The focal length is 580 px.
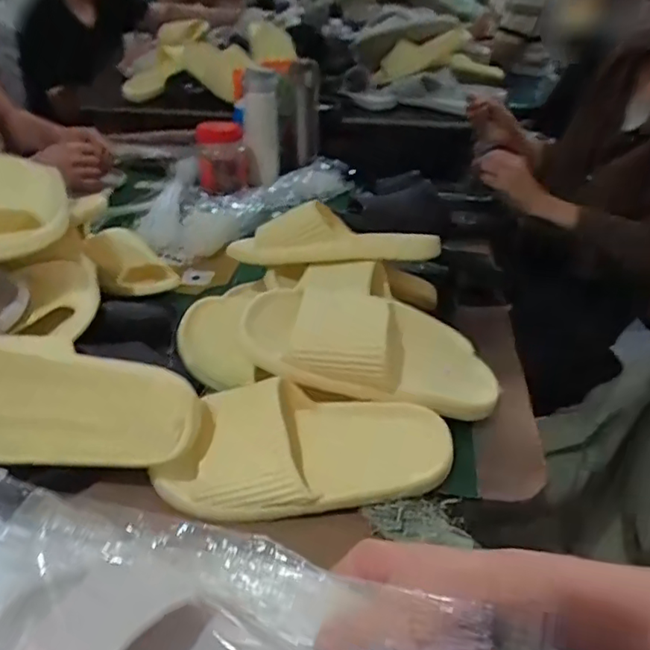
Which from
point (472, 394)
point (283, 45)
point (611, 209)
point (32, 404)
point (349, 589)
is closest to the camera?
point (349, 589)

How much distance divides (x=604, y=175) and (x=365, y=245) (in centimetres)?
47.3

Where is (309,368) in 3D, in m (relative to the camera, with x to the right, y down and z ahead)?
(-0.014, 0.040, 0.527)

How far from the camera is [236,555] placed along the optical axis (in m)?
0.409

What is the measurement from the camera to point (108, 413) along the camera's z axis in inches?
19.17

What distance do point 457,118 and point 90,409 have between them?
1.145 m

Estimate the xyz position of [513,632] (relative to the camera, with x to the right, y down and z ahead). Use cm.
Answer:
(12.1, 19.7, 37.1)

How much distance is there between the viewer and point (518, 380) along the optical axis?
708mm

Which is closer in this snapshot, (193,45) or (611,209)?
(611,209)

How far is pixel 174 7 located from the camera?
2506 mm

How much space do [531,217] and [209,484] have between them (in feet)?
2.343

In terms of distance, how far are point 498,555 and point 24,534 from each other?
0.339 meters

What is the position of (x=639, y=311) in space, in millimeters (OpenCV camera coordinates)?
(583, -24, 1072)

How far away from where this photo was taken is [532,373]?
4.060ft

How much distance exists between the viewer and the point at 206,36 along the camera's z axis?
4.915ft

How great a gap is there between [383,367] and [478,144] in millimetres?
960

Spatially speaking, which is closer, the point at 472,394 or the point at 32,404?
the point at 32,404

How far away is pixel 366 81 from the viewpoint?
6.411 ft

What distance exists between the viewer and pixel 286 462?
1.586 ft

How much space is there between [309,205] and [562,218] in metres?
0.515

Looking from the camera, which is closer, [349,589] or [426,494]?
[349,589]

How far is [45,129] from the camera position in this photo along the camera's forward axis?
1.192 m

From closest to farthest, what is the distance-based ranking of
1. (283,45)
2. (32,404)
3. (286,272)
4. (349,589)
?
(349,589), (32,404), (286,272), (283,45)
